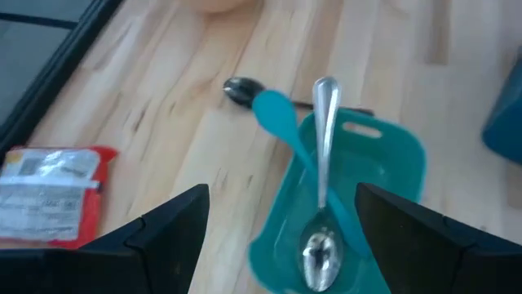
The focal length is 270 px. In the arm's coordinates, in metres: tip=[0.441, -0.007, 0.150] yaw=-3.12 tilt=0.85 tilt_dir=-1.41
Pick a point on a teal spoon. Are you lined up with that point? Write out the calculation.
Teal spoon: pixel (272, 106)
Going straight down, the gripper lands at: (300, 244)
Gap right in the picture: about -0.015 m
Gap up in the picture: about 0.118 m
Picture right, in the arm's axes = (cos(yaw), sin(yaw)) = (cos(-3.12), sin(-3.12)) = (-1.000, -0.022)
Picture up, in the arm's axes = (-sin(yaw), cos(yaw)) = (0.022, -1.000)
Move = gap right * picture right + gap up * picture up = -0.015 * (-1.000, -0.022) + 0.118 * (0.022, -1.000) = (0.018, -0.118) m
Target = tip + move = (0.441, -0.007) + (0.018, -0.118) = (0.459, -0.125) m
Length of the move = sqrt(0.018^2 + (-0.118)^2) = 0.119 m
Lined up (within 0.02 m)? 0.119 >= 0.02, so no
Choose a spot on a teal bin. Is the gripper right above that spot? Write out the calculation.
Teal bin: pixel (378, 151)
Going straight down, the gripper lands at: (300, 244)
Gap right in the picture: about 0.079 m
Gap up in the picture: about 0.080 m
Picture right, in the arm's axes = (cos(yaw), sin(yaw)) = (cos(-3.12), sin(-3.12)) = (-1.000, -0.022)
Picture up, in the arm's axes = (-sin(yaw), cos(yaw)) = (0.022, -1.000)
Move = gap right * picture right + gap up * picture up = 0.079 * (-1.000, -0.022) + 0.080 * (0.022, -1.000) = (-0.077, -0.082) m
Target = tip + move = (0.441, -0.007) + (-0.077, -0.082) = (0.364, -0.089) m
Length of the move = sqrt((-0.077)^2 + (-0.082)^2) = 0.112 m
Lined up (within 0.02 m)? 0.112 >= 0.02, so no
